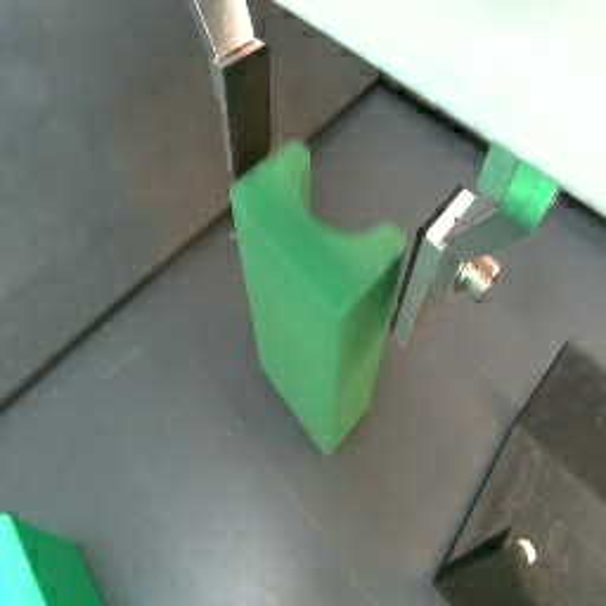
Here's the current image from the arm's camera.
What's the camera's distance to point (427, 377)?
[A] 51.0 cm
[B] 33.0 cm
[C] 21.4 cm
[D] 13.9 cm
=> C
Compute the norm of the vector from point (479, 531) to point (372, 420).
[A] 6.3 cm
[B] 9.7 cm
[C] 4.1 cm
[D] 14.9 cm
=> A
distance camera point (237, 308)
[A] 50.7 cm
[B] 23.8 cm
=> B
